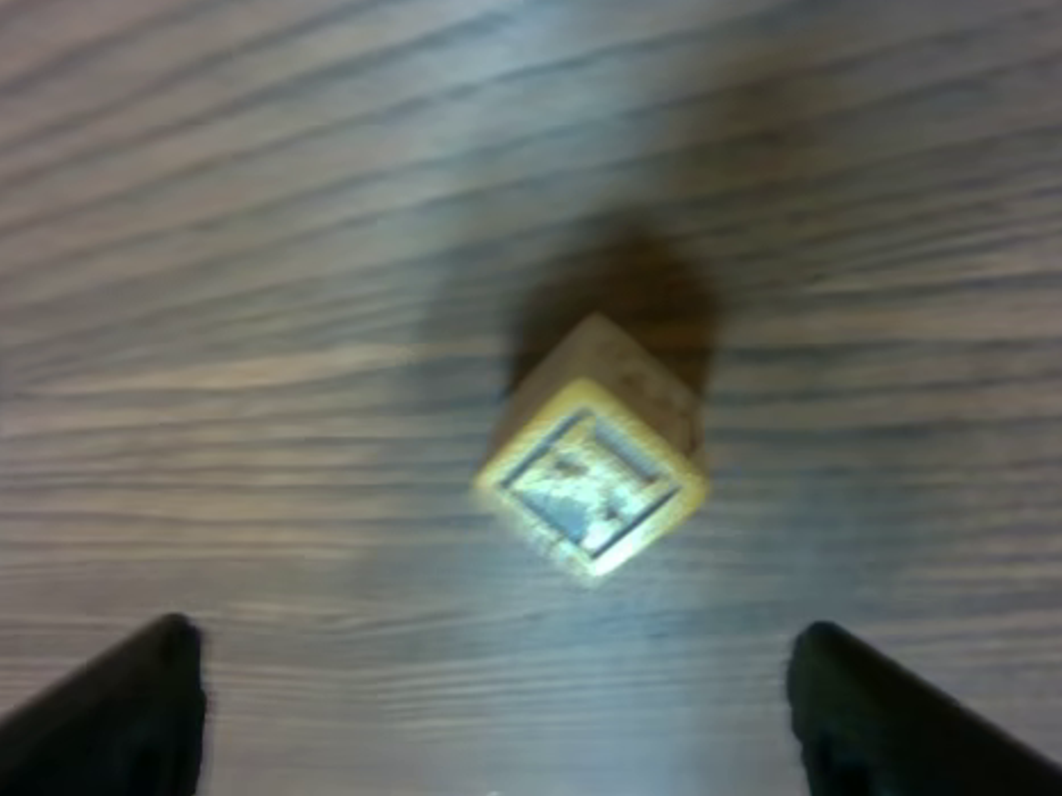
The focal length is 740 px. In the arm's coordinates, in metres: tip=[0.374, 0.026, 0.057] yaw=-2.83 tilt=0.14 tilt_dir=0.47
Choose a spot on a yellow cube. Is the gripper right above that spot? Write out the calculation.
Yellow cube: pixel (592, 478)
Where the gripper would land: (545, 499)
Error right in the picture ≈ 0.008 m
Error up in the picture ≈ 0.005 m
Picture right, in the arm's axes = (cos(yaw), sin(yaw)) = (cos(-2.83), sin(-2.83)) = (-0.952, -0.307)
Picture up, in the arm's axes = (-sin(yaw), cos(yaw)) = (0.307, -0.952)
Move = error right * picture right + error up * picture up = 0.008 * (-0.952, -0.307) + 0.005 * (0.307, -0.952) = (-0.006, -0.007) m
New position = tip + move = (0.374, 0.026) + (-0.006, -0.007) = (0.368, 0.019) m
Distance to move = sqrt((-0.006)^2 + (-0.007)^2) = 0.009 m
Lined up (within 0.02 m)? 0.009 < 0.02, so yes
